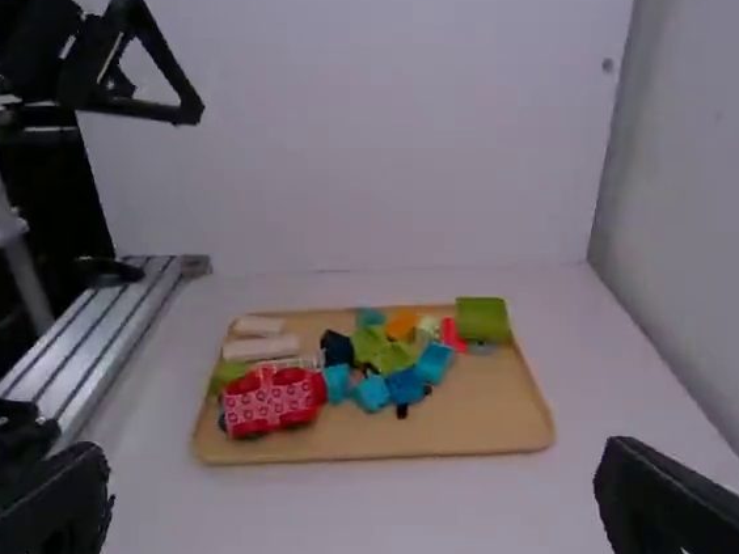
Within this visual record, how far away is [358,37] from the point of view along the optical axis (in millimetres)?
695

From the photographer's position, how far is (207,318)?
74.9cm

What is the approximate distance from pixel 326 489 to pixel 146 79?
603mm

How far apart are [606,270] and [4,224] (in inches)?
44.75

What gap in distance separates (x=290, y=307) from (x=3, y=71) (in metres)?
0.559

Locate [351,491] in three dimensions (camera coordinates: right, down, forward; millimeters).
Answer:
(-17, 202, 481)

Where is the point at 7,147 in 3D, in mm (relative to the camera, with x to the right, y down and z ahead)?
(-1180, -423, 1619)

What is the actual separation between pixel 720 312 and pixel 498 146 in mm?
361

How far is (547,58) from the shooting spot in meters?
0.708

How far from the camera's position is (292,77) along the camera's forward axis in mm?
719

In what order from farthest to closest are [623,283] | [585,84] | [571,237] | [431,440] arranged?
[571,237] → [623,283] → [585,84] → [431,440]

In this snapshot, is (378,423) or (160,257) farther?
(160,257)

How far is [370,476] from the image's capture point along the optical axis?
0.497 m

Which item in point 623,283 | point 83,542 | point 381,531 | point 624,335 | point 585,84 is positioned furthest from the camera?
point 623,283

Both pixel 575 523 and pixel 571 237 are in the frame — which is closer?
pixel 575 523

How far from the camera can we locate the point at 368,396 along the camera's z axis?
1.844ft

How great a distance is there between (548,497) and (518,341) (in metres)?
0.239

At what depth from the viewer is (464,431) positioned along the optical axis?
1.770 ft

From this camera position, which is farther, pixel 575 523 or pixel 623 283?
pixel 623 283

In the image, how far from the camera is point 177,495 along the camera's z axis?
0.481m

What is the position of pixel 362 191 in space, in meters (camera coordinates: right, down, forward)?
(-0.012, -0.132, 0.802)

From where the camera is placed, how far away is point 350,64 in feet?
2.333

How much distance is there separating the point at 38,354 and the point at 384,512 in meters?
0.470
